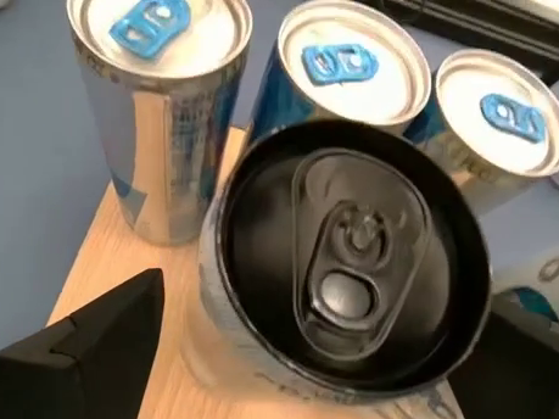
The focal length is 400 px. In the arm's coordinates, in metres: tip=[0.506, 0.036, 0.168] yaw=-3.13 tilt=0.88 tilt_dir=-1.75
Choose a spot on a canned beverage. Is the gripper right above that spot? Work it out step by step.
Canned beverage: pixel (355, 244)
Spot straight below the gripper: (301, 290)
Offset right in the picture: about 0.001 m
Offset up in the picture: about -0.002 m
Picture right, in the arm's axes = (cos(yaw), sin(yaw)) = (cos(-3.13), sin(-3.13)) = (-1.000, -0.012)
Picture up, in the arm's axes = (-sin(yaw), cos(yaw)) = (0.012, -1.000)
Move = offset right * picture right + offset up * picture up = 0.001 * (-1.000, -0.012) + (-0.002) * (0.012, -1.000) = (-0.001, 0.002) m
Goal = tip + move = (0.506, 0.036) + (-0.001, 0.002) = (0.505, 0.038) m
Length of the move = sqrt((-0.001)^2 + 0.002^2) = 0.002 m
Lined up (within 0.02 m)? 0.002 < 0.02, so yes
